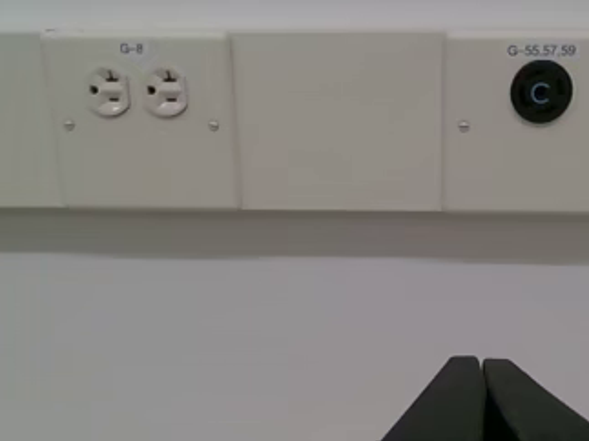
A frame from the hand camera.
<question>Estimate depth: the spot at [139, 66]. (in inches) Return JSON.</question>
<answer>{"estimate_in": 19.0}</answer>
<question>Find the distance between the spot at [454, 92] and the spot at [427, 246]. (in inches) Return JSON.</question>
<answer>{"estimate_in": 5.0}</answer>
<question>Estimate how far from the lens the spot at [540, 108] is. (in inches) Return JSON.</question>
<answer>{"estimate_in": 17.3}</answer>
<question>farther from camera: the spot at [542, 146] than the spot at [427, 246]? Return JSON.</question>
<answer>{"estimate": false}</answer>
